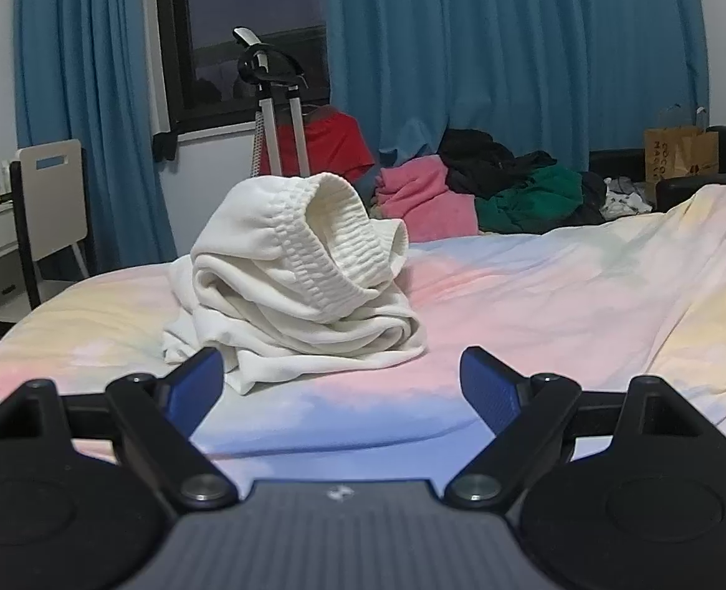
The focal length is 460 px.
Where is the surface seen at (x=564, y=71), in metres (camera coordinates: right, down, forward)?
(0.813, -0.867, 1.575)

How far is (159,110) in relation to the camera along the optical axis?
1.852 meters

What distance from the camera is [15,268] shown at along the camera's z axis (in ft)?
5.760

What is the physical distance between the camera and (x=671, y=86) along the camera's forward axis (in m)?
1.534

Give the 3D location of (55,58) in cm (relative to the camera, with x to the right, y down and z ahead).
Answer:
(-145.2, -108.6, 163.3)

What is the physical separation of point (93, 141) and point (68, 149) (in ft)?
1.673

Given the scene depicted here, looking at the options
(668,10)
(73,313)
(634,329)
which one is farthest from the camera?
(668,10)

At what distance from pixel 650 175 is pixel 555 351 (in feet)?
4.881

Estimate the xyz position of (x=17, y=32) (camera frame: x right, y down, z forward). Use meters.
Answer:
(-1.724, -1.270, 1.555)

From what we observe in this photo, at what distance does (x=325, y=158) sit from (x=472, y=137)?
60.2cm

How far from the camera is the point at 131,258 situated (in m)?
1.960

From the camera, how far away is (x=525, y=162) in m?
1.453

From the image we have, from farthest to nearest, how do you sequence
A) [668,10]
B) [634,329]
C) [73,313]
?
[668,10], [73,313], [634,329]

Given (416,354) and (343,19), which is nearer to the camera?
(416,354)

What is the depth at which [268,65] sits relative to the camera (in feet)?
3.963

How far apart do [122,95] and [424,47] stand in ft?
4.209

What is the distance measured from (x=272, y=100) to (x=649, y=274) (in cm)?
107.6

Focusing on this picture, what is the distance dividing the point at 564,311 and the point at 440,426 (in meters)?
0.242

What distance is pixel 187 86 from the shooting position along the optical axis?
188.9 cm

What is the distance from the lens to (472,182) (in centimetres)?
150.6

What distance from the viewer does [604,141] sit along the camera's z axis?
167.0cm

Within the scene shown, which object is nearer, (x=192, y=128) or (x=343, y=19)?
(x=343, y=19)

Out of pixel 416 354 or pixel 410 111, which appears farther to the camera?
pixel 410 111
